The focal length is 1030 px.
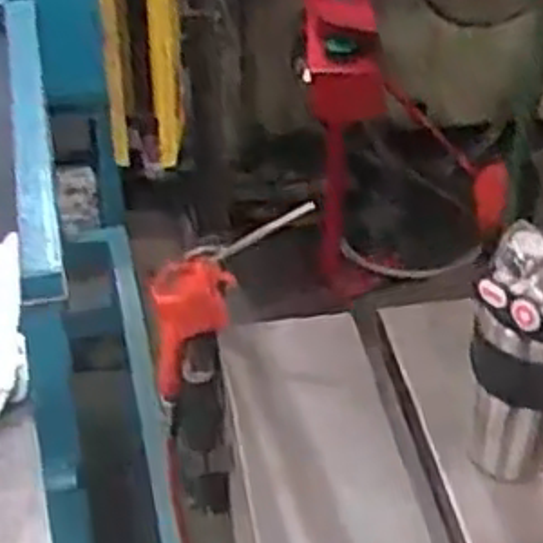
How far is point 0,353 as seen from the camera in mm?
1218

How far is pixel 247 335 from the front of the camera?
0.83 m

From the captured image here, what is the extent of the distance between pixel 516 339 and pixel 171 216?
1.54 m

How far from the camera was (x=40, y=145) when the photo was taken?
103.8 centimetres

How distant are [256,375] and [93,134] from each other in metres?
1.41

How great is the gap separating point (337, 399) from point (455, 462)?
100mm

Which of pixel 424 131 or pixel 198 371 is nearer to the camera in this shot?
pixel 198 371

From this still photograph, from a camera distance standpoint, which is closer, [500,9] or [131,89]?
[131,89]

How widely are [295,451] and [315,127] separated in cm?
150.1

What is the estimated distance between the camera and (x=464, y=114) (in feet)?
7.08

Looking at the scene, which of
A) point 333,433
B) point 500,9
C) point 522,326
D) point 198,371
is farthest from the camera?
point 500,9

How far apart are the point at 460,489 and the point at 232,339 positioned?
0.21m

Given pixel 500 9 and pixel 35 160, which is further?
pixel 500 9

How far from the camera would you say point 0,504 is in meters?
1.13

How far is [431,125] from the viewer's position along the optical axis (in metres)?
2.21

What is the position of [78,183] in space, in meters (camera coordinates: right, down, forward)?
(-0.400, -0.184, 2.181)

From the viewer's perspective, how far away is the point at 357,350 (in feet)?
2.61

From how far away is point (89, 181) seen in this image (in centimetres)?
217.5

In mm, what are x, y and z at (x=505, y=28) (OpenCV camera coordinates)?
(430, -447, 1853)

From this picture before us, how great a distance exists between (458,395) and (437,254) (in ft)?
5.81

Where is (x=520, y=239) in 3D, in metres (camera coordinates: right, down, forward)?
(0.159, -0.020, 0.651)

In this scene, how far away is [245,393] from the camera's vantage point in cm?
80.5

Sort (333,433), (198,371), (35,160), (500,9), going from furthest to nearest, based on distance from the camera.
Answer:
(500,9) → (35,160) → (198,371) → (333,433)
